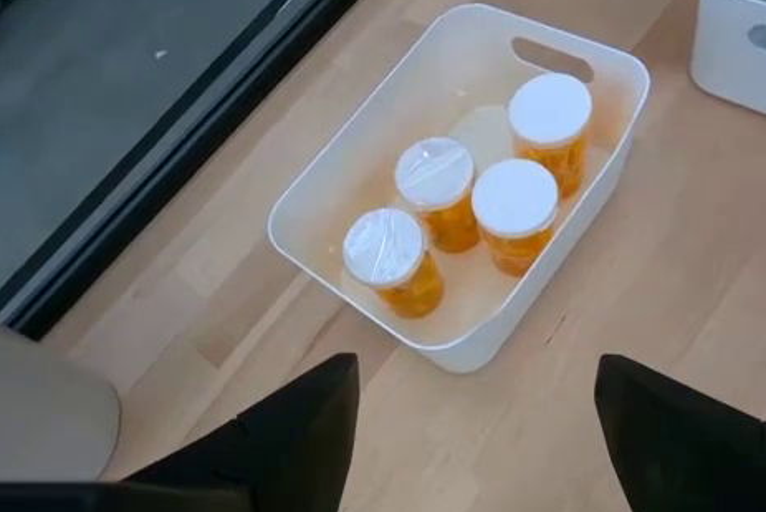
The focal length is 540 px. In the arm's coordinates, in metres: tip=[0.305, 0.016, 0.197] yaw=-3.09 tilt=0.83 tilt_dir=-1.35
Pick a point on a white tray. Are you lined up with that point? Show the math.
White tray: at (460, 72)
Where the gripper would land if lowered straight down: (515, 497)
Offset right in the image ≈ -0.014 m
Offset up in the image ≈ 0.267 m
Image right, in the arm's axes = (cos(yaw), sin(yaw)) = (cos(-3.09), sin(-3.09)) = (-0.999, -0.052)
Image up, in the arm's axes = (-sin(yaw), cos(yaw)) = (0.052, -0.999)
Move = offset right × image right + offset up × image up = -0.014 × (-0.999, -0.052) + 0.267 × (0.052, -0.999) = (0.028, -0.266) m
Goal = tip + move = (0.305, 0.016) + (0.028, -0.266) = (0.333, -0.250) m
Length of the move = √(0.028² + (-0.266)²) = 0.267 m
Lined up (within 0.02 m)? 0.267 ≥ 0.02, so no
